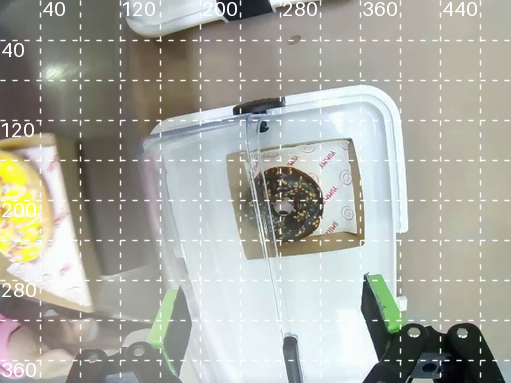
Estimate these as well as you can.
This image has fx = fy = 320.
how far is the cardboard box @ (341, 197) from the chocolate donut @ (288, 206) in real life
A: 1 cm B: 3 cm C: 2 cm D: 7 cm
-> D
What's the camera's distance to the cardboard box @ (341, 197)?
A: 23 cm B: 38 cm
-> B
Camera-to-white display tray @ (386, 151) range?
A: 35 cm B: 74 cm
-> A
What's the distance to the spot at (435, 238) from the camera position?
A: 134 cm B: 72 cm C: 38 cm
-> C
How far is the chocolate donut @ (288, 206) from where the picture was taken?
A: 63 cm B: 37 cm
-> B
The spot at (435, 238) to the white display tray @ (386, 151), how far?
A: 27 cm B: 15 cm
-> B
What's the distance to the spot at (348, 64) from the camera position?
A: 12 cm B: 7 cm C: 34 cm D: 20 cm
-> C
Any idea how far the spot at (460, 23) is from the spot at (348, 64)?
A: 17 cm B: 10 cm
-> A
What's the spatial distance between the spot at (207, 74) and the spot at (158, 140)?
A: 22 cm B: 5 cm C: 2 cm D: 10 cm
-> D
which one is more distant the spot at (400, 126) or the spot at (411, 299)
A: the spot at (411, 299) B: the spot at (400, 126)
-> A
